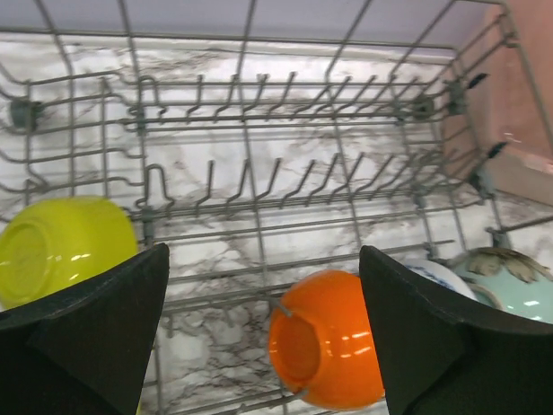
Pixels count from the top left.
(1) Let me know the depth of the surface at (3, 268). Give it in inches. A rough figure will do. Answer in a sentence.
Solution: The camera sees the surface at (3, 268) at a depth of 10 inches.
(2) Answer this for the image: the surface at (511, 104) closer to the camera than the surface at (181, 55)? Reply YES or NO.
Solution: YES
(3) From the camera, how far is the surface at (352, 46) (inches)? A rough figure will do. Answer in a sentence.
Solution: The surface at (352, 46) appears at a camera distance of 19 inches.
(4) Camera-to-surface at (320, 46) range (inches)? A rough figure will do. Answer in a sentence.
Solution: The camera sees the surface at (320, 46) at a depth of 19 inches.
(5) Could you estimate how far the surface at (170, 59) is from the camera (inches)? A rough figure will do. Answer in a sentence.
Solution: The camera's distance to the surface at (170, 59) comes out to 17 inches.
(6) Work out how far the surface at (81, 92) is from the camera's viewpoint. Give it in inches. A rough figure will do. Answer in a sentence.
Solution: From the look of it, the surface at (81, 92) is 16 inches from the camera.
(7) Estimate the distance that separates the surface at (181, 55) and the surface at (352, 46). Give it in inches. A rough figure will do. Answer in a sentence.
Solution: A string stretched from the surface at (181, 55) to the surface at (352, 46) would measure 9 inches.
